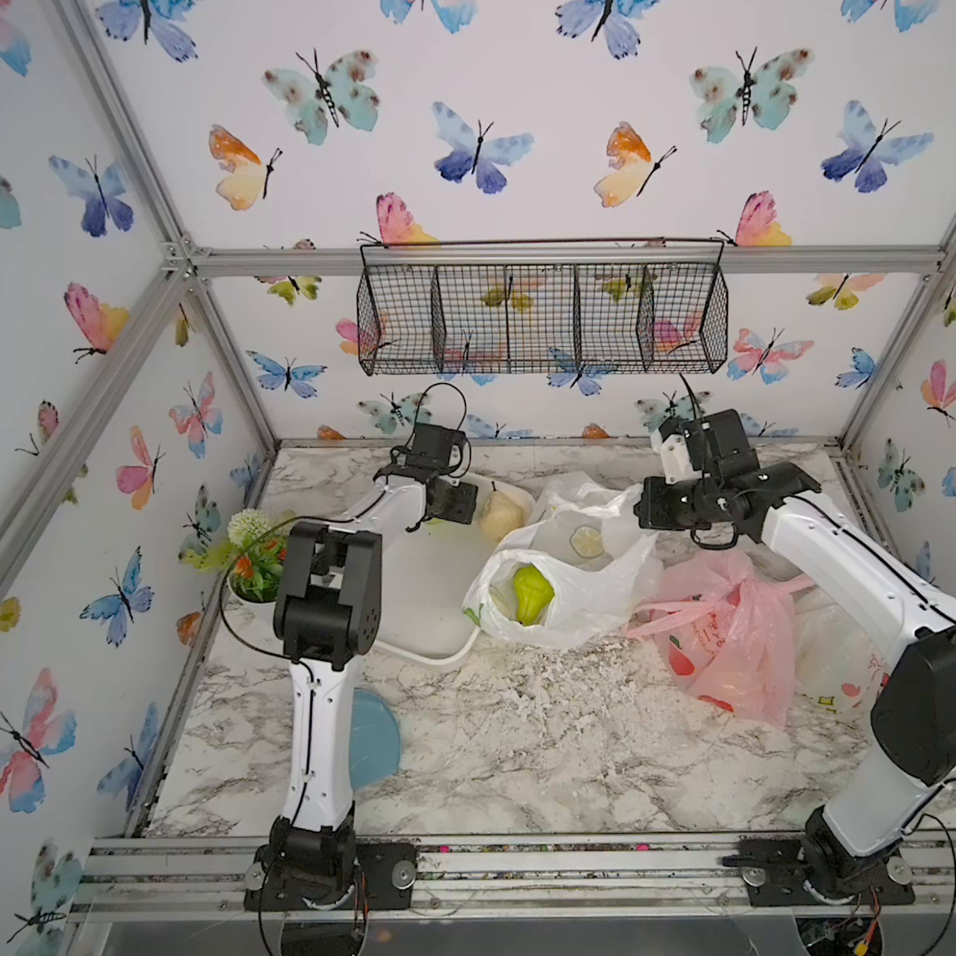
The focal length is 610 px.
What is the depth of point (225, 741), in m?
0.863
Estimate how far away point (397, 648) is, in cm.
87.3
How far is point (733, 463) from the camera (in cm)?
67.0
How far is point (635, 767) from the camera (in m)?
0.843
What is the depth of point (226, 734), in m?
0.872
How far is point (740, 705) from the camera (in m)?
0.832
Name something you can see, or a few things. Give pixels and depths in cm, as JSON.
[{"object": "black wire mesh basket", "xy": [410, 312], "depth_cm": 100.2}]
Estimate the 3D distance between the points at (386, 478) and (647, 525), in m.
0.339
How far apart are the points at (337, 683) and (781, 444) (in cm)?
98.7
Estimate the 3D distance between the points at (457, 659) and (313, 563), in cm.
32.0
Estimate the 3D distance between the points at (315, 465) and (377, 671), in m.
0.470
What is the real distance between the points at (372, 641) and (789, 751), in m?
0.604
